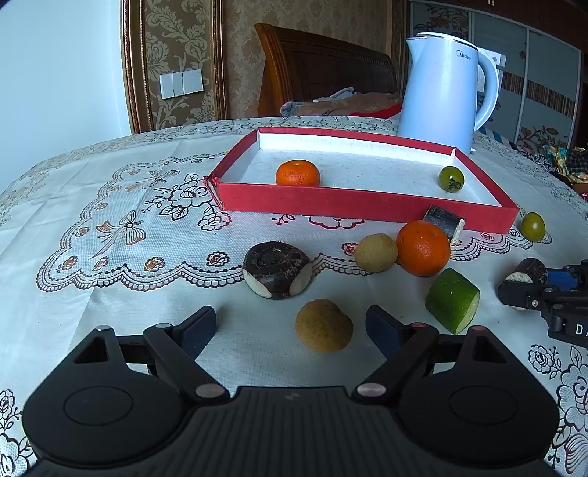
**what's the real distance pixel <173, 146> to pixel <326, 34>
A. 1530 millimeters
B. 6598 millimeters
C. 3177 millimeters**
A

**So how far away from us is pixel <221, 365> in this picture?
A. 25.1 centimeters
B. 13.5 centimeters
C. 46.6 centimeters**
B

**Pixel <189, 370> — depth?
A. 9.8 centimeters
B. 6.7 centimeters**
B

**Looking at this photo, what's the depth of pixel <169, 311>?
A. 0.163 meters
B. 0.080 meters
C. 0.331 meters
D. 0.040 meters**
A

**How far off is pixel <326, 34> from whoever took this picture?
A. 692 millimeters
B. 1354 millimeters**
B

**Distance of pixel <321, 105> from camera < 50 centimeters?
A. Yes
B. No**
B

